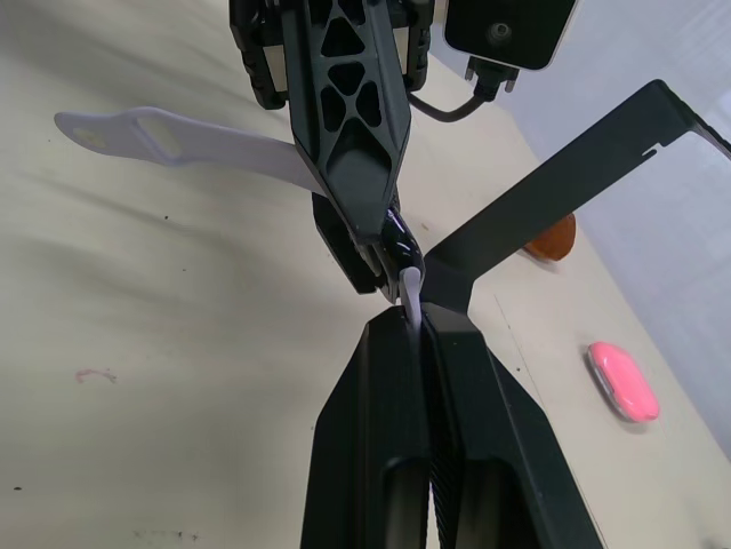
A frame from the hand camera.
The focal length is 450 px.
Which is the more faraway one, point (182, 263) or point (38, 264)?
Point (182, 263) lies farther out.
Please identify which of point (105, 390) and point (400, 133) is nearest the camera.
Point (400, 133) is closer.
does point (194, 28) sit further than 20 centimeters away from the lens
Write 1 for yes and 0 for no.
1
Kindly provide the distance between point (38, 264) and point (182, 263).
I'd say 5.7 centimeters.
